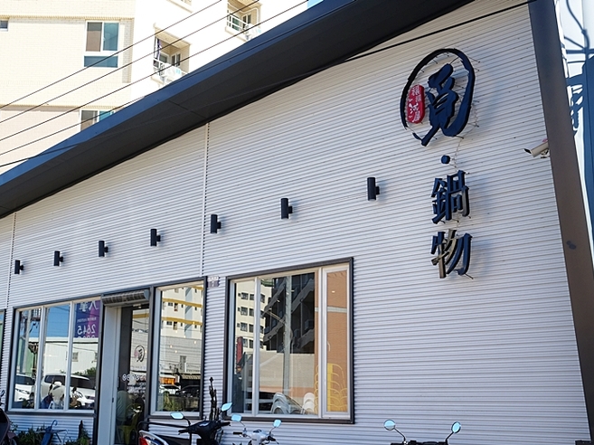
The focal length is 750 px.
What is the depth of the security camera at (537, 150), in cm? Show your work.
Endpoints: (524, 148), (549, 148)
Physical size ≈ 25.9 cm
Size in pixels = 549 − 524 = 25 px
Distance from the camera = focal length × physical size ÷ size in pixels = 750 × 25.9 ÷ 25 = 777.0 cm
